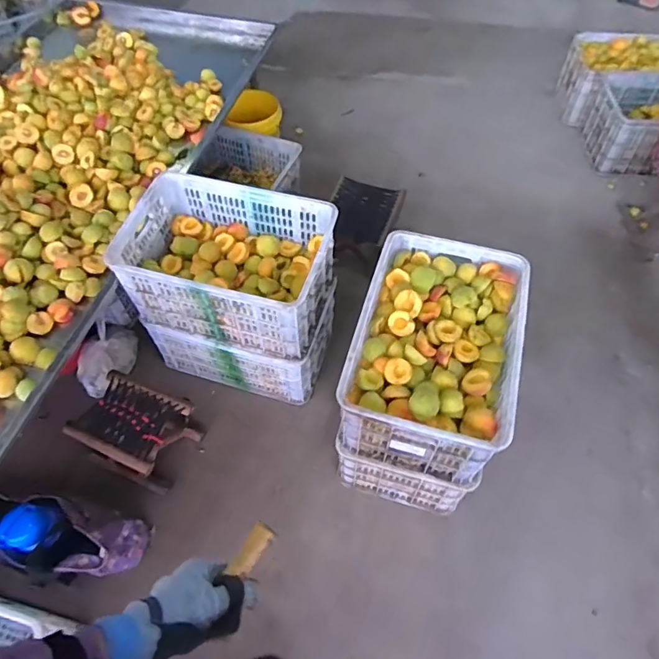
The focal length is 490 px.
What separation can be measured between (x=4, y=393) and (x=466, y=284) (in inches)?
45.61

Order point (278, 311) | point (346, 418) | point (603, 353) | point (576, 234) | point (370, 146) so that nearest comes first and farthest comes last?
point (346, 418), point (278, 311), point (603, 353), point (576, 234), point (370, 146)

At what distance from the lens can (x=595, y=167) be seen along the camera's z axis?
7.278 ft

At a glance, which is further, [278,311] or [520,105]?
[520,105]

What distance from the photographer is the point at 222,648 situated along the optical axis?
3.912ft

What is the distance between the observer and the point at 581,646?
3.993ft

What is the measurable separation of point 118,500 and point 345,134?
1.85 metres

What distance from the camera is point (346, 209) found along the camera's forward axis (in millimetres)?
1809

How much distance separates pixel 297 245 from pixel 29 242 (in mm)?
751

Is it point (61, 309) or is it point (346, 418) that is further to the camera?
point (61, 309)

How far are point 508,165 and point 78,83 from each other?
1.82 m

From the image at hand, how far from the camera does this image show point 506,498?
4.546ft

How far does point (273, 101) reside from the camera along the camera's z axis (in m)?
2.02

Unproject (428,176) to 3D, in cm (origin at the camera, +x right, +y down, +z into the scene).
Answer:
(46.6, -72.0, 229.8)

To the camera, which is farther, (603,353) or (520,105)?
(520,105)

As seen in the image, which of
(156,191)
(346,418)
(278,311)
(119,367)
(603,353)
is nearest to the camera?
(346,418)

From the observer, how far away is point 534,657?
121.3cm

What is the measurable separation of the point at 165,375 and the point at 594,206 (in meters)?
1.91

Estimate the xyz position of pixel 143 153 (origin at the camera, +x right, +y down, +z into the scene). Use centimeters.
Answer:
(-62.4, -58.8, 163.9)

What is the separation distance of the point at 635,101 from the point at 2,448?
2788 millimetres

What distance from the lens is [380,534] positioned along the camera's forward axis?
4.529ft

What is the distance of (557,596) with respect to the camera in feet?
4.20

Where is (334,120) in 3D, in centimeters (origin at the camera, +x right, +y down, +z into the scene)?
(2.6, -101.1, 237.2)
